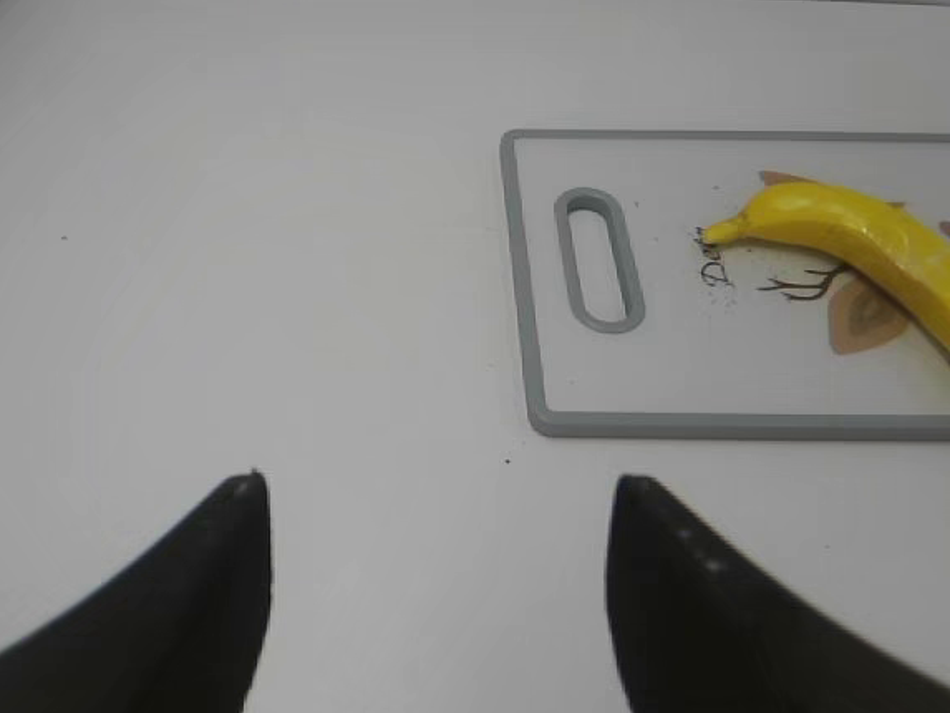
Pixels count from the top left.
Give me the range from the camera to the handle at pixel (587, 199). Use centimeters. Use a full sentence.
The handle at pixel (587, 199) sits 48.9 cm from the camera.
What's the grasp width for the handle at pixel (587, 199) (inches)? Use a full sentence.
The handle at pixel (587, 199) is approximately 1.6 in in width.
